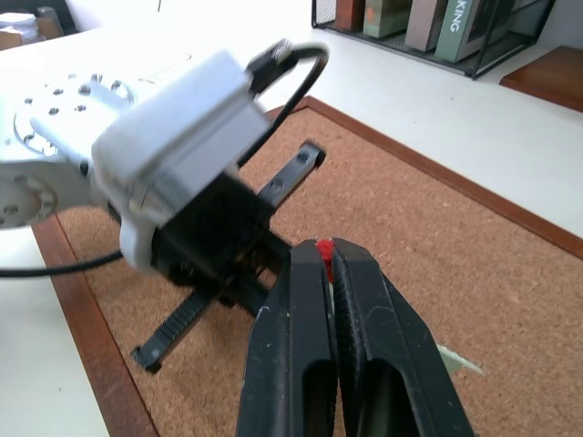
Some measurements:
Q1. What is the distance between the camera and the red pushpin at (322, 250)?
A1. 8.7 cm

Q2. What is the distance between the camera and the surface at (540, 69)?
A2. 45.4 cm

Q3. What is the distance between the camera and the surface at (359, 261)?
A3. 7.8 cm

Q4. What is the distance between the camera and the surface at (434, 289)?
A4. 21.7 cm

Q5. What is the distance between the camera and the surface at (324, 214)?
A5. 26.6 cm

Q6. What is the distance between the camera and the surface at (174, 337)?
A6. 15.7 cm

